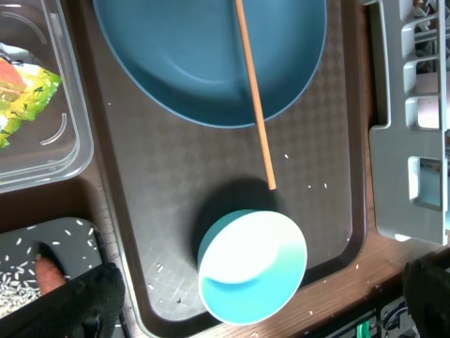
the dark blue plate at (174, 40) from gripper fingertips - 9.8 in.
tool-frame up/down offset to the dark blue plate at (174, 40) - Up 2.2 in.
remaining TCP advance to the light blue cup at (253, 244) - 8.0 in.
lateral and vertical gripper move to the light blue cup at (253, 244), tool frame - Left 0.3 in / down 6.2 in.
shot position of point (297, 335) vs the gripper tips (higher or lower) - Lower.
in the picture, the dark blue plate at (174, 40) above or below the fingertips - Above.
